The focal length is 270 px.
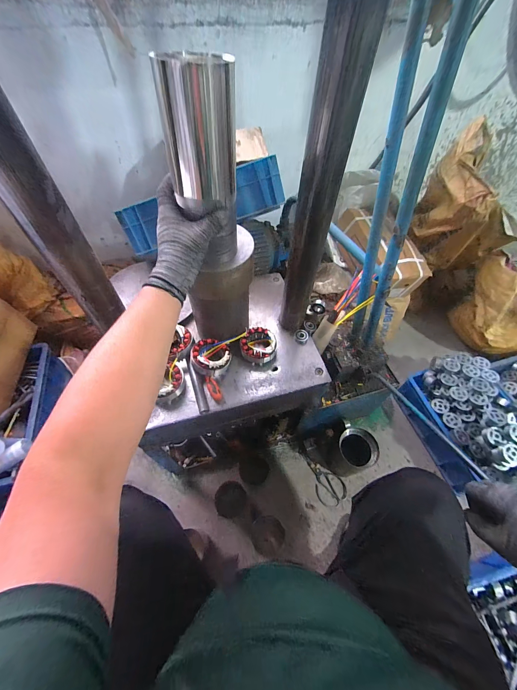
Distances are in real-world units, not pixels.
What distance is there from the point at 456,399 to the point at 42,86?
1476mm

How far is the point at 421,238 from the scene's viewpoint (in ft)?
3.666

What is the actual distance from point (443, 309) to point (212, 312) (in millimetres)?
1303

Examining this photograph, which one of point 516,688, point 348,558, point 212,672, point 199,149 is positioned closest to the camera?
point 212,672

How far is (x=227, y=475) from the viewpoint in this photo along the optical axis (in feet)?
2.974

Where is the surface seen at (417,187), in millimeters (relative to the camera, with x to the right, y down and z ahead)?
(267, -266, 454)

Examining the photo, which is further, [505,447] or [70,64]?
[505,447]

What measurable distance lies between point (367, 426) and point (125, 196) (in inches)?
46.89

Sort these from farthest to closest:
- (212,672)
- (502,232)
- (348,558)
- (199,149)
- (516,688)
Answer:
(502,232) > (516,688) > (348,558) > (199,149) > (212,672)

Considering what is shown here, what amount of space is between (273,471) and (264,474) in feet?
0.108

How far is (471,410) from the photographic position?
35.15 inches

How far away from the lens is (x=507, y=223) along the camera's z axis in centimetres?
88.0

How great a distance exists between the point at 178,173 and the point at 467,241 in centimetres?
110.7

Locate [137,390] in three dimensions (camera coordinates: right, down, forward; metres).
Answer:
(-0.140, 0.052, 0.311)

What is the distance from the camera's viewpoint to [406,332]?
1.347 meters

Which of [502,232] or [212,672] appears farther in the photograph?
[502,232]

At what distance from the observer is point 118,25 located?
0.597 m

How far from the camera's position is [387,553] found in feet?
1.504

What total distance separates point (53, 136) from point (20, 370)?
2.170 ft

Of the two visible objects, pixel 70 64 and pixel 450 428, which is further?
pixel 450 428

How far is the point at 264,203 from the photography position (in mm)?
725

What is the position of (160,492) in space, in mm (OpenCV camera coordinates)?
(-319, 480, 878)

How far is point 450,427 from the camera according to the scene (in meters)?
0.886
